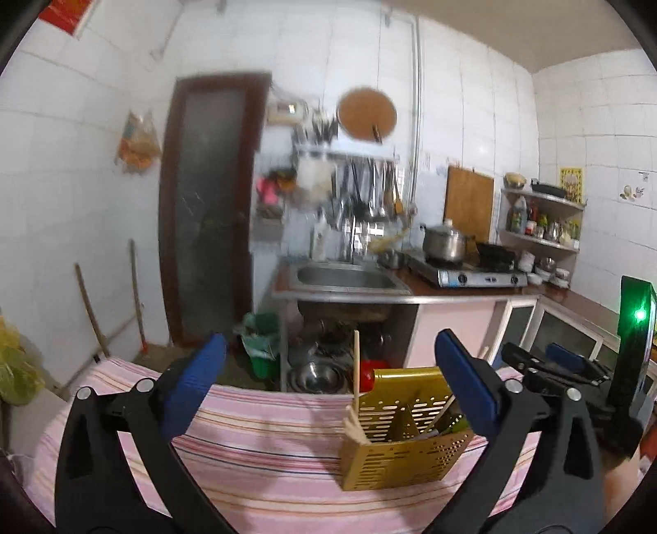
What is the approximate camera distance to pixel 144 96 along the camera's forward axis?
1096 millimetres

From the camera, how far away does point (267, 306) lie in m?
1.548

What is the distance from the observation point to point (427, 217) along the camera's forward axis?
1.525 meters

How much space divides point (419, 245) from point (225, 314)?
134.4 centimetres

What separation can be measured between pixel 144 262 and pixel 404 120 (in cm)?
194.8

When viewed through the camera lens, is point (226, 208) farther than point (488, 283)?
Yes

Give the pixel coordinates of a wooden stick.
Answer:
[356, 362]

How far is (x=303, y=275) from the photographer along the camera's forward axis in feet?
3.824

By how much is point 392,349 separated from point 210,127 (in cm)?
164.2

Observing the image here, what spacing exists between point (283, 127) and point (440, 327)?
1.375 metres

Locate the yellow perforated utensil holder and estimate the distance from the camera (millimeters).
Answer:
[405,456], 213 millimeters

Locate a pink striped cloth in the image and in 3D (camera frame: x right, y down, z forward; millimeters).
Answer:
(267, 443), at (-92, 275, 303)

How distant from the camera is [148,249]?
1.381 meters

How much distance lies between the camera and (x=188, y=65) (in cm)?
109.9

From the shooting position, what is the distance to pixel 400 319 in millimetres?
1178

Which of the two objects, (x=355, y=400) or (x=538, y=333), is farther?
(x=538, y=333)

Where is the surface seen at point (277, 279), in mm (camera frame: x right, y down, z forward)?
(-213, 77, 1054)

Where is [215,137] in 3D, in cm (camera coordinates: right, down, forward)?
(-67.5, -74.3, 128.2)

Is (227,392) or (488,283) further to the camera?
(488,283)

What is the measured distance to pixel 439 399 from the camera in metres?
0.284
